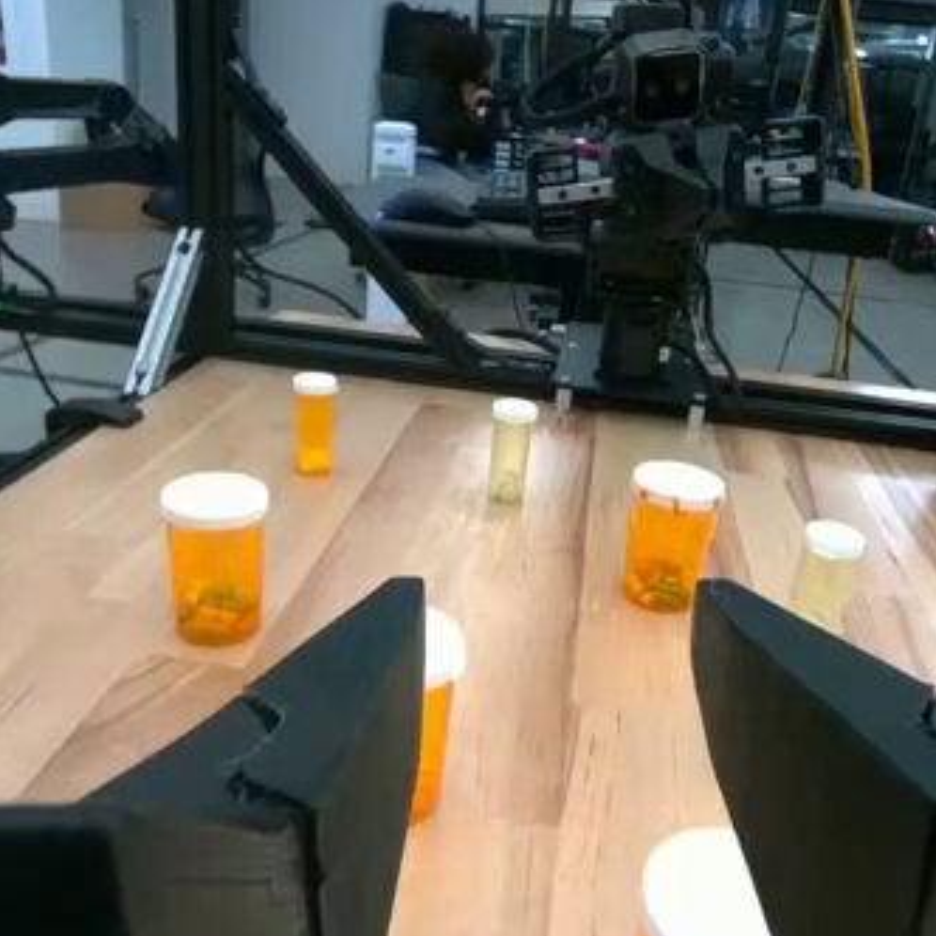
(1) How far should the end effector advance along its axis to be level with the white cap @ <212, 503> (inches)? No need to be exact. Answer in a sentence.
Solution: It's 10 inches.
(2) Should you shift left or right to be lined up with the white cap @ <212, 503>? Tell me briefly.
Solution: Left, as far as I can tell.
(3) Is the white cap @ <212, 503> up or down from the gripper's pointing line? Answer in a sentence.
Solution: Move down.
